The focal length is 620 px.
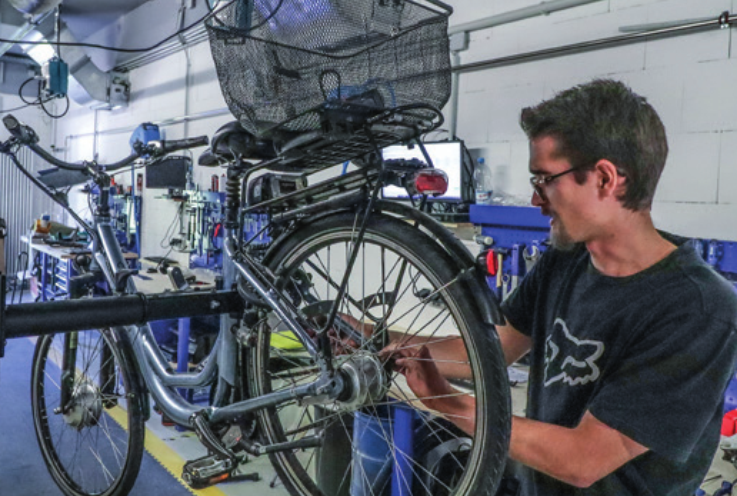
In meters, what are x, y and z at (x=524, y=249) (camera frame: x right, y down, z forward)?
(0.68, 0.00, 2.64)

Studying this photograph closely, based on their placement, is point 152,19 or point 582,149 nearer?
point 582,149

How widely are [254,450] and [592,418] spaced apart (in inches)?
32.0

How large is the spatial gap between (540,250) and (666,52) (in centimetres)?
92

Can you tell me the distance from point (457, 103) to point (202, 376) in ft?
6.79

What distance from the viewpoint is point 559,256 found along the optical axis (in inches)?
51.6

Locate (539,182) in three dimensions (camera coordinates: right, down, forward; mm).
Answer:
(326, -126, 1154)

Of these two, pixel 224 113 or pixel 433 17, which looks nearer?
pixel 433 17

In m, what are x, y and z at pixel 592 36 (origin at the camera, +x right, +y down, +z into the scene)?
(0.96, -0.91, 2.57)

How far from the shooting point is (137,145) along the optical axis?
1.95 metres

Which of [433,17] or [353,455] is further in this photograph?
[353,455]

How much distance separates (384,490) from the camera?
2.44 metres

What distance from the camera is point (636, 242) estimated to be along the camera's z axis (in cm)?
112

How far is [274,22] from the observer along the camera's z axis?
117cm

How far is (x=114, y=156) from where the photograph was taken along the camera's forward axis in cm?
732

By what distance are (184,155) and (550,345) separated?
4.87m

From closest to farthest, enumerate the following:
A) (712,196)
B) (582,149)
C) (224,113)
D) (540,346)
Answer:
(582,149)
(540,346)
(712,196)
(224,113)

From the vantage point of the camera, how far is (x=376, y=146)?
1.22m

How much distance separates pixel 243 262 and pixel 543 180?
0.75 metres

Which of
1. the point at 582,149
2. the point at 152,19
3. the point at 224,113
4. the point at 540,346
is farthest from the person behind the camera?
the point at 152,19

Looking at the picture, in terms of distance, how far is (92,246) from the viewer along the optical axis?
217 centimetres

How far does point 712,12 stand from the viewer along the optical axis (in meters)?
2.21

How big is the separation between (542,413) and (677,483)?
0.86 feet
